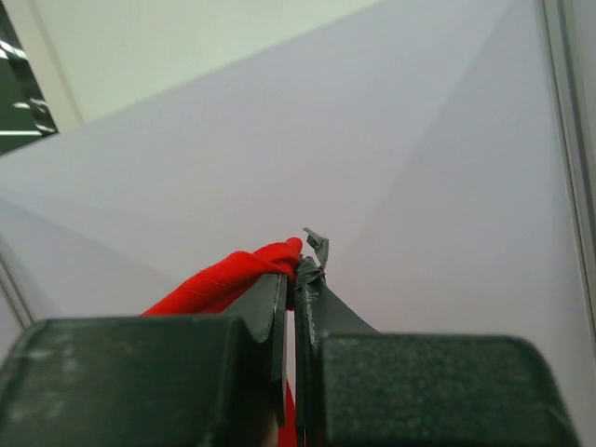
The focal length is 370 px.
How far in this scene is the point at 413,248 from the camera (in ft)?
2.205

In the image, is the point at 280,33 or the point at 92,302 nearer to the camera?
the point at 280,33

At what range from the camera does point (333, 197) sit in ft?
2.227

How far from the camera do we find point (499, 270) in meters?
0.651

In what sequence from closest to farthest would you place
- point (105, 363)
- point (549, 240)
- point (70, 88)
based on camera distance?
point (105, 363) → point (549, 240) → point (70, 88)

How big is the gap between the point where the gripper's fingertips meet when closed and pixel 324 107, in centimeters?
54.3

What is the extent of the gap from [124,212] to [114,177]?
0.252 ft

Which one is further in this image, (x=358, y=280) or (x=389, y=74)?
(x=358, y=280)

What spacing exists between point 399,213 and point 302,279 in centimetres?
57.0

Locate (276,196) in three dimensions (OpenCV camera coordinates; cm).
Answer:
(-4.5, -5.2, 69.9)

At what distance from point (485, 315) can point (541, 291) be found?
0.340ft

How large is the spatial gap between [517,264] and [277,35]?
0.587 m

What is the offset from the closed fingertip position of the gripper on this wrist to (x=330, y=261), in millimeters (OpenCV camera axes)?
(62, 56, 561)

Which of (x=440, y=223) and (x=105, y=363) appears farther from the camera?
(x=440, y=223)

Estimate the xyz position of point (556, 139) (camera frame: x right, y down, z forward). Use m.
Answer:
(0.416, -0.136, 0.584)

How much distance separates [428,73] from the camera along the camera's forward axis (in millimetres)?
597

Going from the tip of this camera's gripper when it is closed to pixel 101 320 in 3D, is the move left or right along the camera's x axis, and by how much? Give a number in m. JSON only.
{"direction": "left", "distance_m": 0.016}

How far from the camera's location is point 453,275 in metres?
0.670

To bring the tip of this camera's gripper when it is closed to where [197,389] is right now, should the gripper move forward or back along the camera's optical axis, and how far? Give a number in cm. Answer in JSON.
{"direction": "back", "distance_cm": 11.3}

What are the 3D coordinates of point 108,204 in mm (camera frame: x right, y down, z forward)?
(-410, -40, 778)

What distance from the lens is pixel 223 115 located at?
68.2 centimetres

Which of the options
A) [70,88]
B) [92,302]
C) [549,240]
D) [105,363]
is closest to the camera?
[105,363]

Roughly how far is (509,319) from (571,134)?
1.102 feet

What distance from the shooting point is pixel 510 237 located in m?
0.634

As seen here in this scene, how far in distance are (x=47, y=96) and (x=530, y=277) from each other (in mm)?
1017

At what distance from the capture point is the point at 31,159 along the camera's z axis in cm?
79.0

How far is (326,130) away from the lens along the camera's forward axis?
25.67 inches
